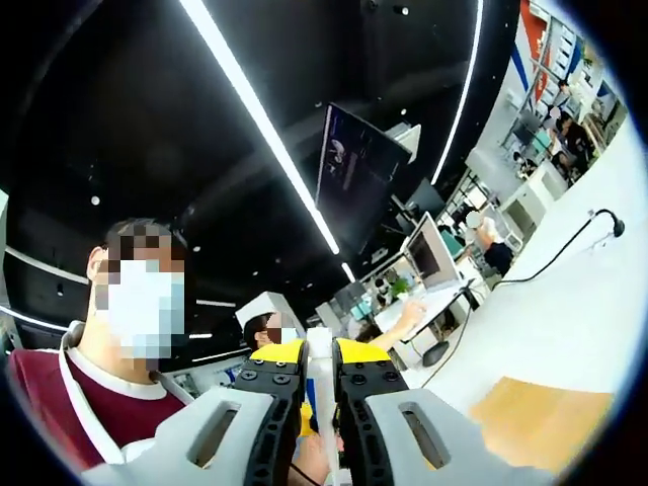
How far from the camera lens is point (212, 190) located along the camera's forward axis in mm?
2240

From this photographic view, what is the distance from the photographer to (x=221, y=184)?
2.23 m
